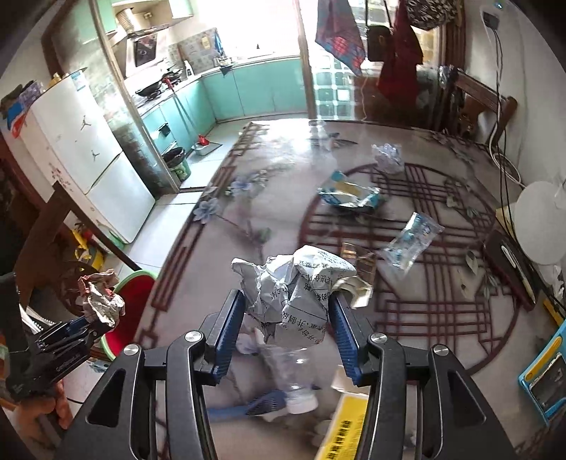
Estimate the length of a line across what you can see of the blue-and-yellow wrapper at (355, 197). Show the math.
Real span ≈ 10.4 cm
Edge pixels: (323, 183), (378, 207)
Span in pixels = √((378 - 323)² + (207 - 183)²) = 60 px
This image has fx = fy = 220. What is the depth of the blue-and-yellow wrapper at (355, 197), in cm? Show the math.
Distance from the camera = focal length × real span / span in pixels = 220 × 10.4 / 60 = 38.1 cm
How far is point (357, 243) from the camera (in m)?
0.32
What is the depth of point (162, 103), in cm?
153.5
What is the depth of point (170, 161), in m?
1.65
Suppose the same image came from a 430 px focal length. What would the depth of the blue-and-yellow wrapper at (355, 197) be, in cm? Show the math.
Distance from the camera = focal length × real span / span in pixels = 430 × 10.4 / 60 = 74.5 cm
